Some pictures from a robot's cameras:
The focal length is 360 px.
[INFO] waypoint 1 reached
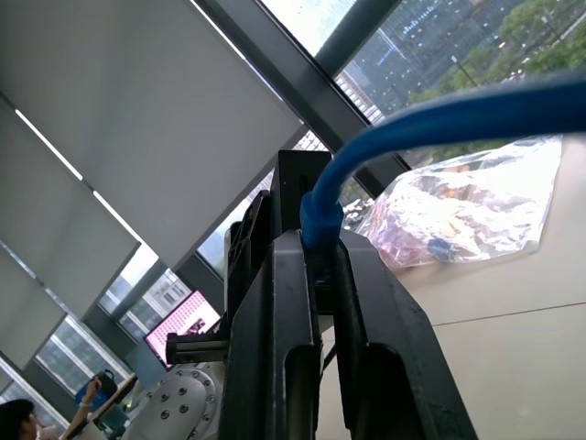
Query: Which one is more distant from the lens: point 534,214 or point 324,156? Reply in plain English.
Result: Point 534,214, it's more distant.
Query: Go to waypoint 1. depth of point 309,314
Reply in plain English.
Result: 6.3 centimeters from the camera.
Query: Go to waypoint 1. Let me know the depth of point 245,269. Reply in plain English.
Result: Depth: 16.8 centimeters.
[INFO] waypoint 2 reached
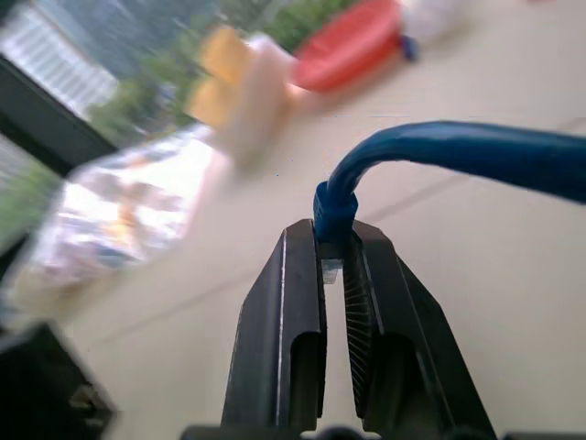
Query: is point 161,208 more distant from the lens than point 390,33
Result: yes
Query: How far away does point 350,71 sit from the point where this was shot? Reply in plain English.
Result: 37.6 centimeters or so.
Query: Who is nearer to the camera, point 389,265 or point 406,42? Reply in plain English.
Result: The closer one is point 389,265.
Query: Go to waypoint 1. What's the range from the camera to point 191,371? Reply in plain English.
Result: 24.2 centimeters or so.
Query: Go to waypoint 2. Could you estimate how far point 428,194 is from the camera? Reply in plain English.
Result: Maybe 22.5 centimeters.
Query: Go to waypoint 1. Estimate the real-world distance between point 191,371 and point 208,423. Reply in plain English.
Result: They're about 3.4 centimeters apart.
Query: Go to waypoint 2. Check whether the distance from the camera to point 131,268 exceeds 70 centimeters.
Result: no
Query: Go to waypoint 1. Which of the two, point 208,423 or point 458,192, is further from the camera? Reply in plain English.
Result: Point 458,192 is more distant.
